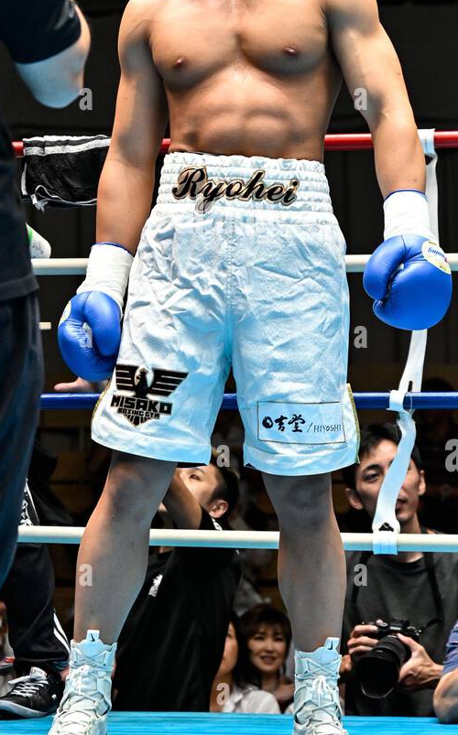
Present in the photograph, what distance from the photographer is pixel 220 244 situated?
1708mm

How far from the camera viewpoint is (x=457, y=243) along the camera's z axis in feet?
17.2

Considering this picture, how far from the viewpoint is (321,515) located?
68.3 inches

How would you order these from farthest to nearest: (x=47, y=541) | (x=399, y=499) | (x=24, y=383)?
(x=399, y=499) > (x=47, y=541) > (x=24, y=383)

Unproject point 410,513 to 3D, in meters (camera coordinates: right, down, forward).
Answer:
(0.34, 0.27, 2.60)

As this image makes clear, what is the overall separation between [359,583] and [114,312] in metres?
0.90

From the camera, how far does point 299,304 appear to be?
172 centimetres

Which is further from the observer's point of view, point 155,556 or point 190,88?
point 155,556

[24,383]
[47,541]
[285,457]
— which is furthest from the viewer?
[47,541]

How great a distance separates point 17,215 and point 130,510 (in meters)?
0.60

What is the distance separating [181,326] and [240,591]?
2.30 meters

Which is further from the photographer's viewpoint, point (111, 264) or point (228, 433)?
point (228, 433)

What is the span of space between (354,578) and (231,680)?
28.6 inches

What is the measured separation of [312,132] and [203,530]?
0.65 meters

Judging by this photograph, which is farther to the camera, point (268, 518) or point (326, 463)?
point (268, 518)

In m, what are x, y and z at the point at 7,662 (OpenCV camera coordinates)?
(-0.38, 0.50, 2.41)

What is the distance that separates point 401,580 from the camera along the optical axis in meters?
2.57

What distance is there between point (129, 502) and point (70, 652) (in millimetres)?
190

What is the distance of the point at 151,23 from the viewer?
182 cm

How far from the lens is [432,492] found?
4.32 m

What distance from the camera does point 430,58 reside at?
4983 mm

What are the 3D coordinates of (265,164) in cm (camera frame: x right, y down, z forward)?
(5, -25, 172)

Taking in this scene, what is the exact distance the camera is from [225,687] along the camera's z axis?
306 centimetres
